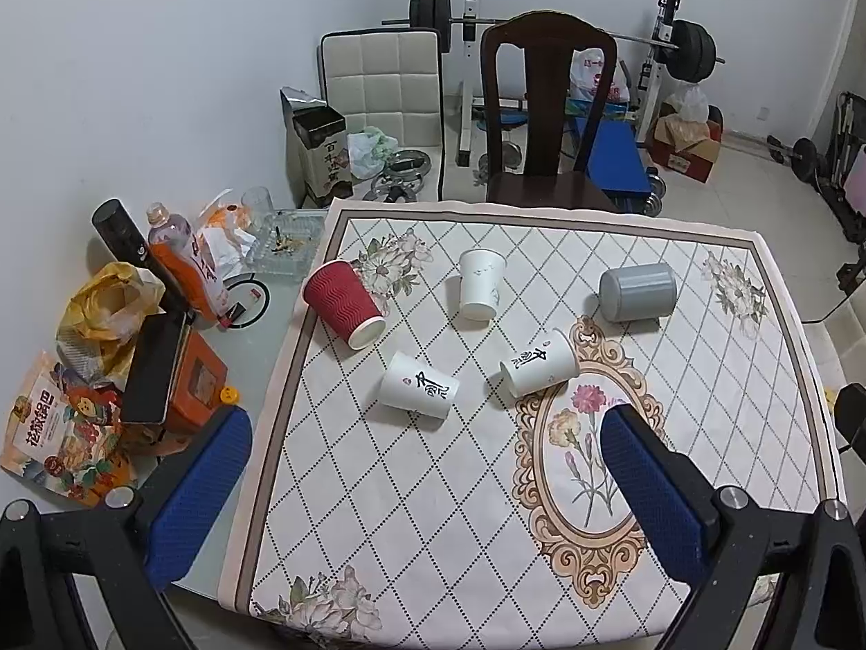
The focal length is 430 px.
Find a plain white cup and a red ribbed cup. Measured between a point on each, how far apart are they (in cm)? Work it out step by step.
Plain white cup: at (414, 386), depth ≈ 48.7 cm
Red ribbed cup: at (334, 292), depth ≈ 56.4 cm
Offset in the image plane ≈ 15.4 cm
Depth offset = 56.4 - 48.7 = 7.7 cm
Total distance = √(offset in the image plane² + depth offset²) = √(15.4² + 7.7²) = 17.2 cm
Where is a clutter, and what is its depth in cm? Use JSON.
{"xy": [95, 339], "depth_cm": 42.5}
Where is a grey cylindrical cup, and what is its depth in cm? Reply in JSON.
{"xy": [633, 292], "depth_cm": 53.9}
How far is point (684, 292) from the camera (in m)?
0.618
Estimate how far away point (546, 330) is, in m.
0.591
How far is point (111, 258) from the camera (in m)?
0.510
